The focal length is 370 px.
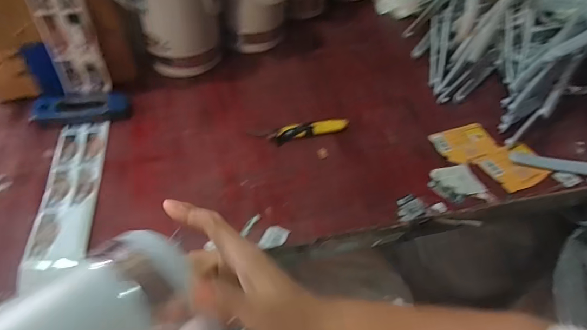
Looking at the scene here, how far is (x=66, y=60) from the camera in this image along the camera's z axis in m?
0.584

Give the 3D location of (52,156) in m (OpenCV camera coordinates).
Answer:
(-0.357, -0.012, 0.554)

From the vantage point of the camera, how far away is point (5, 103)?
24.19 inches

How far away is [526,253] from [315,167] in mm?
671

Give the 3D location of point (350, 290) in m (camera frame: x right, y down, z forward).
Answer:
(0.103, 0.227, 0.673)

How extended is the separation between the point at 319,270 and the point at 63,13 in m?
0.543

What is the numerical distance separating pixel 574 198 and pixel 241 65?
2.249 ft

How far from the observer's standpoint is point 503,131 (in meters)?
0.618

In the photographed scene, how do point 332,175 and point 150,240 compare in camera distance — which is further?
point 332,175

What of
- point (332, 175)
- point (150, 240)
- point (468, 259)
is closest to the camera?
point (150, 240)

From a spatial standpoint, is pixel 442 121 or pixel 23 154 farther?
pixel 442 121

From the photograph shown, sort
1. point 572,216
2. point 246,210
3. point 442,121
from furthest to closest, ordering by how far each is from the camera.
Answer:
1. point 572,216
2. point 442,121
3. point 246,210

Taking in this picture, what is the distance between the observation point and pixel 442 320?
0.303 metres

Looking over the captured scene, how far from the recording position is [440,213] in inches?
20.69

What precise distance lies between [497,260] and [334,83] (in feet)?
2.034

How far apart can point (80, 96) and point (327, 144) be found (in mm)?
417

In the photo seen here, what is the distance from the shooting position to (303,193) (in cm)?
53.4

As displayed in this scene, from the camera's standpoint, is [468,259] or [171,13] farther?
[468,259]

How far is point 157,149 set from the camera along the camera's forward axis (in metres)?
0.568

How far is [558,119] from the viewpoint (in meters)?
0.705

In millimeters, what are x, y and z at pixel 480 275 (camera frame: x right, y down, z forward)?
(472, 280, 946)

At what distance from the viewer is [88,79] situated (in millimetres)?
618

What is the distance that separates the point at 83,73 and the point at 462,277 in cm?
95.8
